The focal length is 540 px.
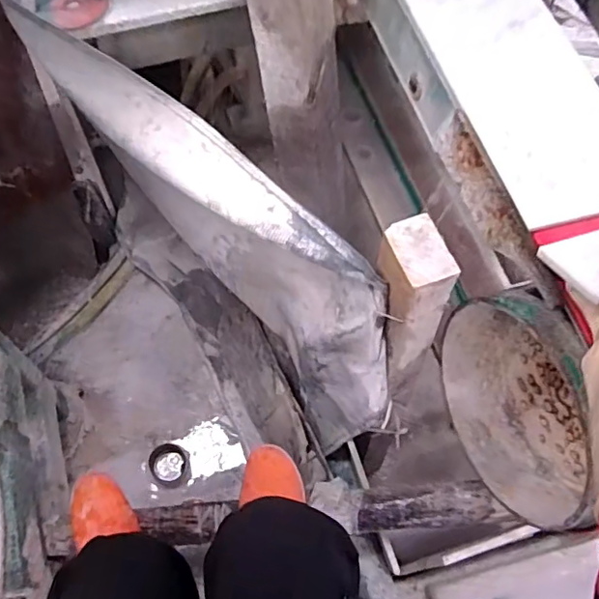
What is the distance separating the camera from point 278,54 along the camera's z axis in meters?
0.762

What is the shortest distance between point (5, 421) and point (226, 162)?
0.494m

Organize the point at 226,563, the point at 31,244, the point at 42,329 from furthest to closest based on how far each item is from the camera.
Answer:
1. the point at 31,244
2. the point at 42,329
3. the point at 226,563

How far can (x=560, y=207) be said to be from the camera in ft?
1.884

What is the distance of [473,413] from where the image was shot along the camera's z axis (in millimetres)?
768

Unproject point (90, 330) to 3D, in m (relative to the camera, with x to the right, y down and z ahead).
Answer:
(-0.502, 0.077, 1.245)

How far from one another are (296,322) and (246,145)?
2.788ft

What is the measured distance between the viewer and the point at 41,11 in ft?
2.389

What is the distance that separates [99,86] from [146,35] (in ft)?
0.592

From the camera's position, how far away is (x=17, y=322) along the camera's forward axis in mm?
1221

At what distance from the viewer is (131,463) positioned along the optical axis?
108.6cm

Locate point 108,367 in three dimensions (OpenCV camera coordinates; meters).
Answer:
(-0.453, 0.163, 1.228)

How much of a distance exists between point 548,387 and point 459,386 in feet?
0.357

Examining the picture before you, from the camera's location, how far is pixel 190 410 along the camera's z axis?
1182mm

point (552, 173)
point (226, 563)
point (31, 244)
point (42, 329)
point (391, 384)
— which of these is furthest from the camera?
point (31, 244)

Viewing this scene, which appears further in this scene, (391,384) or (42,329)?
(42,329)

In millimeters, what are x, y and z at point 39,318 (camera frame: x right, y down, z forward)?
(-624, 47, 1236)

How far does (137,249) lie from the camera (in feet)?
4.224

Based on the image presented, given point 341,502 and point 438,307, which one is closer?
point 438,307

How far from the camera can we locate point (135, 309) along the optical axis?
1.281m

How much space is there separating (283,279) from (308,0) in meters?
0.346

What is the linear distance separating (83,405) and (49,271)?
37.1cm

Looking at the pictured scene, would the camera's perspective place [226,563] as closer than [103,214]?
Yes
